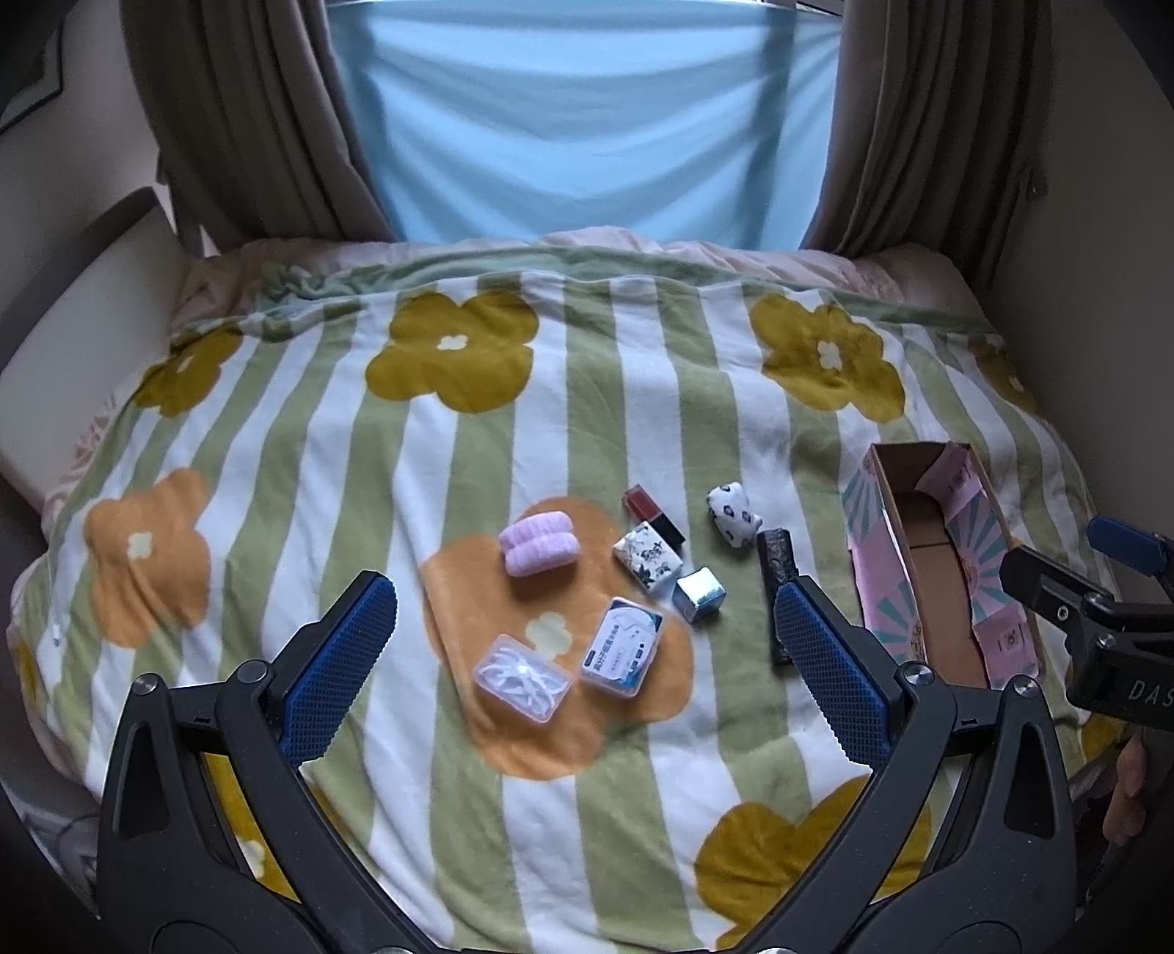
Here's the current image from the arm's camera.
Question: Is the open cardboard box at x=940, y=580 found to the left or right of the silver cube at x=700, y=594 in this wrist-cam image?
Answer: Right.

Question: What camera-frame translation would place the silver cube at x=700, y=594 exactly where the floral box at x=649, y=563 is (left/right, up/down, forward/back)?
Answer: 46 mm left; 24 mm up; 41 mm forward.

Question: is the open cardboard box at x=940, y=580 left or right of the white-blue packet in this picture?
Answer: Right.

